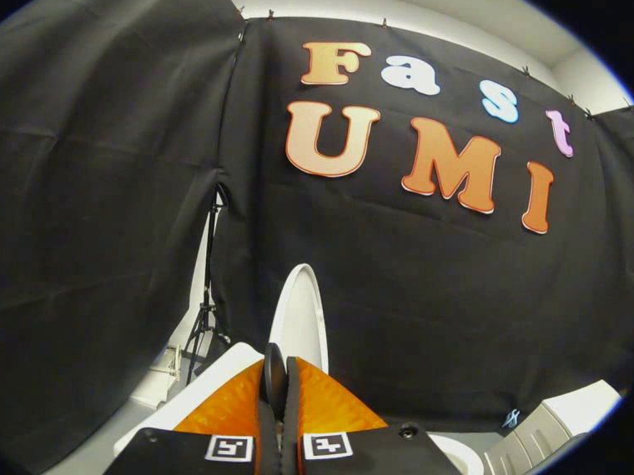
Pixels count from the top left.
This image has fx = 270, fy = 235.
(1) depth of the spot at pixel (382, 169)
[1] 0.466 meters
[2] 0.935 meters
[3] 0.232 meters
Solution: 2
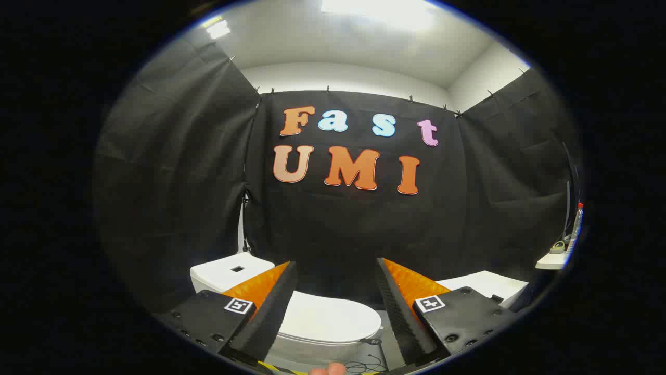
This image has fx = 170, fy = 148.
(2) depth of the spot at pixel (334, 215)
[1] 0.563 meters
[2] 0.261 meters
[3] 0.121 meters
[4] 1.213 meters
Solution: 4
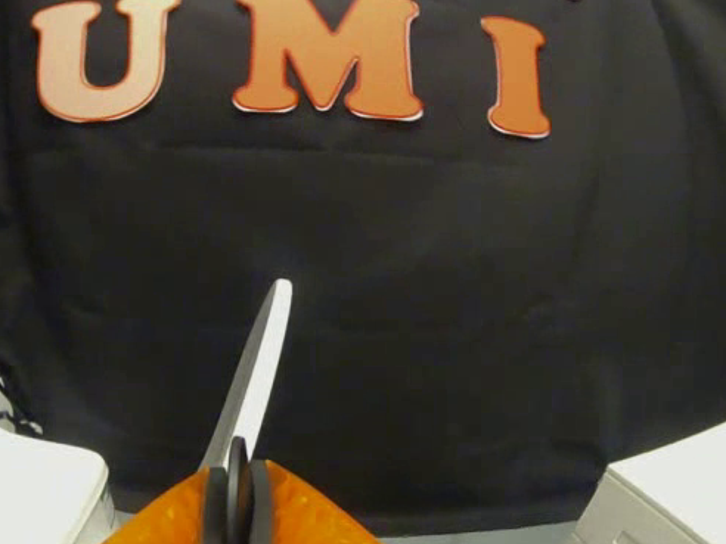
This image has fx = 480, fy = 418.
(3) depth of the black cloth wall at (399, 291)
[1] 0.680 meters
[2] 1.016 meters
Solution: 2
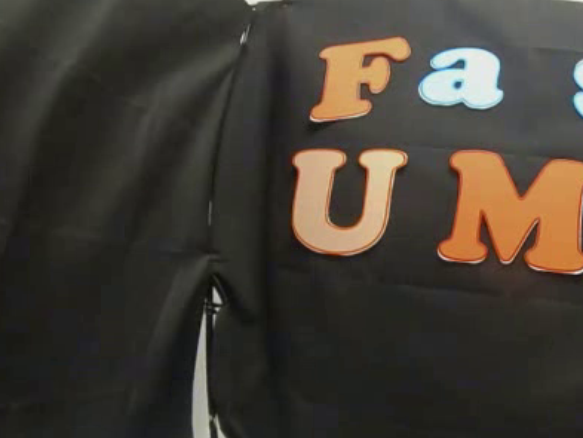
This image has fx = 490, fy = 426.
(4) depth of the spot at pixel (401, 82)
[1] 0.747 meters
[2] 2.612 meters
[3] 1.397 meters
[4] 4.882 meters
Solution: 3
